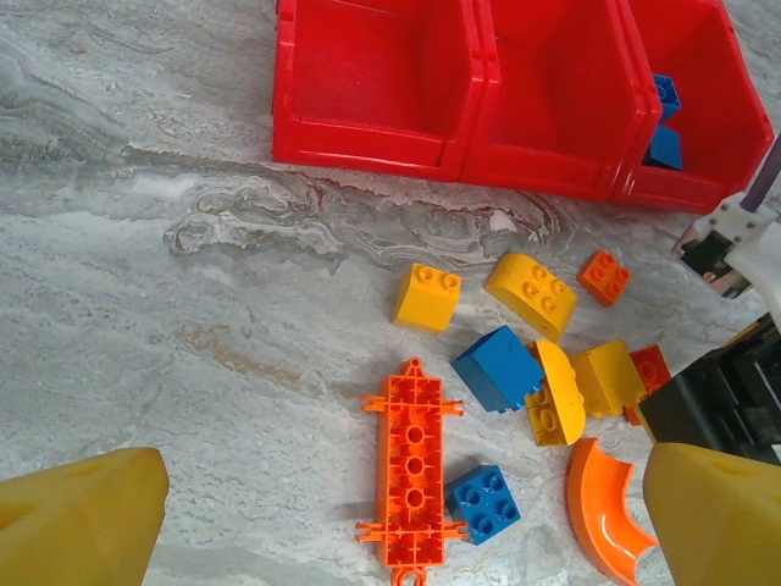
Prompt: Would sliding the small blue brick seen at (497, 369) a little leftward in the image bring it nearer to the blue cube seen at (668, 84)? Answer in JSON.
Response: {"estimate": "no"}

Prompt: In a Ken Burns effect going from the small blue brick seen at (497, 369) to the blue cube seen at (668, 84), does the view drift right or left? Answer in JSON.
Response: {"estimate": "right"}

